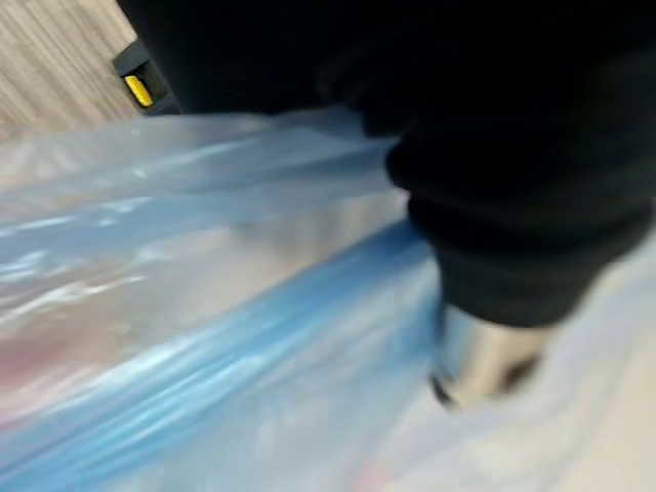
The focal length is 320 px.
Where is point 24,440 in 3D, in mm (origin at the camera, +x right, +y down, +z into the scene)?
(-138, 78, 141)

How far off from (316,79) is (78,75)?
1202 millimetres

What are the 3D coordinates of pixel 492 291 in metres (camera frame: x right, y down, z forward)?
(0.052, 0.009, 0.107)

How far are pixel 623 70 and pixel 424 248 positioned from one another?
0.274 ft

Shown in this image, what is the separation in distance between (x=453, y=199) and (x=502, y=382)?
81mm

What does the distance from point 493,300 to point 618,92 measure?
7.6cm

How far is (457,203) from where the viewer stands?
0.245 ft

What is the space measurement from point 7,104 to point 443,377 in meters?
1.097

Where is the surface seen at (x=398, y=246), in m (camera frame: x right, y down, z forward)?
(0.028, -0.008, 0.143)

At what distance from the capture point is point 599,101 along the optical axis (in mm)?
103

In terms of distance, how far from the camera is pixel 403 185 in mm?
84

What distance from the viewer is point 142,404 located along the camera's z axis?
0.152m

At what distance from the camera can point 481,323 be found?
0.342 ft

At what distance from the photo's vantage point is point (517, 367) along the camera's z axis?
0.113 meters

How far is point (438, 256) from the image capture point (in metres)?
0.091

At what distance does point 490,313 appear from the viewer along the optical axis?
0.340 feet

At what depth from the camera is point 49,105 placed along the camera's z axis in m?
0.817
